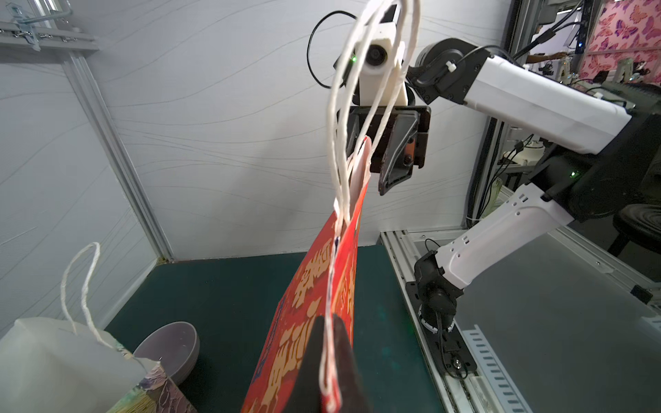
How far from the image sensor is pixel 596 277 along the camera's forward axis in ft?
1.86

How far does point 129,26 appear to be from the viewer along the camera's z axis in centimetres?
51.6

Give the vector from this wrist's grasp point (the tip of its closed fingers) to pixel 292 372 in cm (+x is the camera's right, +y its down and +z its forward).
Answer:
(-1.6, 2.2, 0.9)

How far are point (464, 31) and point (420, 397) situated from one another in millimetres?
714

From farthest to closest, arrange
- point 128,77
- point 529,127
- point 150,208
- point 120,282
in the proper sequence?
point 150,208
point 120,282
point 128,77
point 529,127

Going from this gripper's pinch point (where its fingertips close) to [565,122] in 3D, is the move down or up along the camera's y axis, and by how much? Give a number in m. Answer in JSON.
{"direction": "up", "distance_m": 0.141}

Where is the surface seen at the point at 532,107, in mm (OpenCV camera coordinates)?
(261, -109, 293)

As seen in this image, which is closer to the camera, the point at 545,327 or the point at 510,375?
the point at 510,375

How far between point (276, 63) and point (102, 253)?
614 mm

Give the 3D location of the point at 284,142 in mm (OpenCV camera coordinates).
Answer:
(-116, -145, 631)

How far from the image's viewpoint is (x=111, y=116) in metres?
0.59

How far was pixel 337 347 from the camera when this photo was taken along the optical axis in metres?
0.07

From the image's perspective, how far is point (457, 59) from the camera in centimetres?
28.3

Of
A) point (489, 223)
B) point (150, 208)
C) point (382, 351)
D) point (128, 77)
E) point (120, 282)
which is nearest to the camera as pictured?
point (489, 223)

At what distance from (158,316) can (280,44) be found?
0.67 meters

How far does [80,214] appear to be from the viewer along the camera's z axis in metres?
0.53

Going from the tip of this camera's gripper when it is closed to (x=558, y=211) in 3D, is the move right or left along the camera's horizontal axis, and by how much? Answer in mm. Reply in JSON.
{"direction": "right", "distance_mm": 327}

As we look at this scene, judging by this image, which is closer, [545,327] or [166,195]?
[545,327]

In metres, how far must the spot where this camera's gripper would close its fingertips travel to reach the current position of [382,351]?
0.45

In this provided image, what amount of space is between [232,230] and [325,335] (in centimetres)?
72.7

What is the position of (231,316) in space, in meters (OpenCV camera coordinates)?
(-0.226, 0.259, 0.547)

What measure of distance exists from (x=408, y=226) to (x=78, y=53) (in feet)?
3.15

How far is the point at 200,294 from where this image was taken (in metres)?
0.61

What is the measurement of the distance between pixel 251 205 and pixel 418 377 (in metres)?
0.57

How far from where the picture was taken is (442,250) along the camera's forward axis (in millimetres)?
450

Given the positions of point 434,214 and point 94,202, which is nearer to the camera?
point 94,202

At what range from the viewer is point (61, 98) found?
0.51 meters
